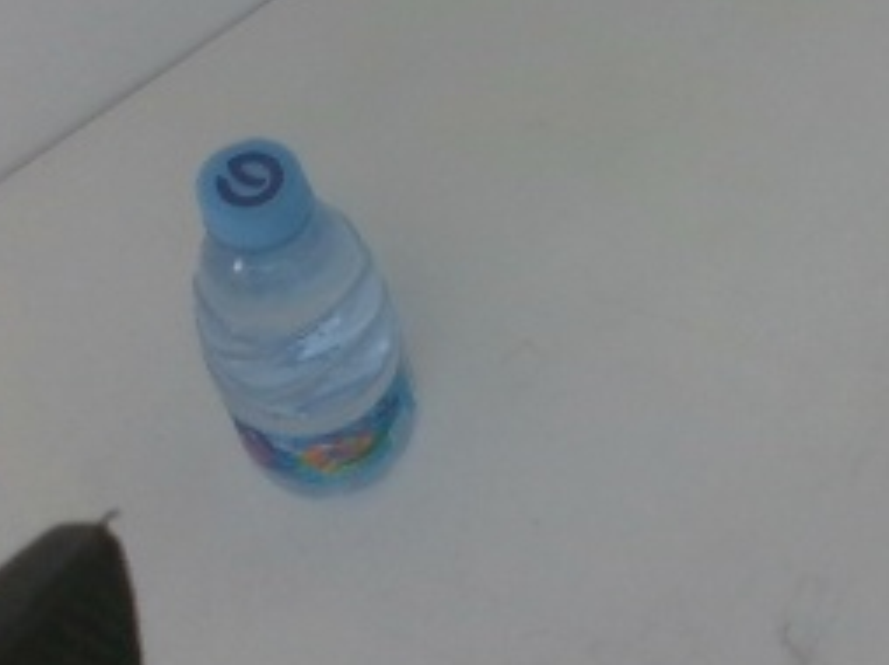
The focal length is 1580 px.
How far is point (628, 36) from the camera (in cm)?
70.4
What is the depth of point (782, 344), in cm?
61.0
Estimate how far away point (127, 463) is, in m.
0.60
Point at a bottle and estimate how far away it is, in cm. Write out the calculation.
Pixel: (292, 295)
Opposite edges: (203, 355), (380, 279)
Size in pixels = √((380 - 203)² + (355 - 279)²) = 193 px
Real size ≈ 6.0 cm
Distance from the camera = focal length · real size / size in pixels = 1580 · 6.0 / 193 = 49.1 cm
